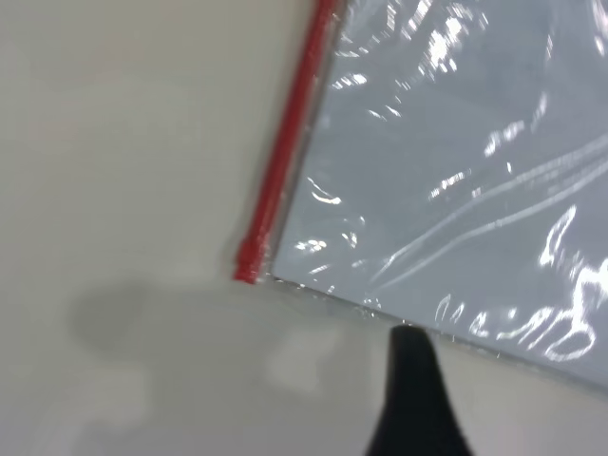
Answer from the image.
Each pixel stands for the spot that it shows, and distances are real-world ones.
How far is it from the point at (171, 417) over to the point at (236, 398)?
About 0.027 metres

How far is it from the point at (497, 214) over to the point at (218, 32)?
About 0.156 metres

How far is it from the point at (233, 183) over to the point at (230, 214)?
About 0.014 metres

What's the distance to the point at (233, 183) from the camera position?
About 0.258 metres

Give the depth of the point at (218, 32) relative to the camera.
About 0.265 metres

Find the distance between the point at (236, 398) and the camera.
About 0.247 metres

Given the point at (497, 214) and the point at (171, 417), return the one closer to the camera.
The point at (171, 417)

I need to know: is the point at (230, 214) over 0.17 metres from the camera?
Yes

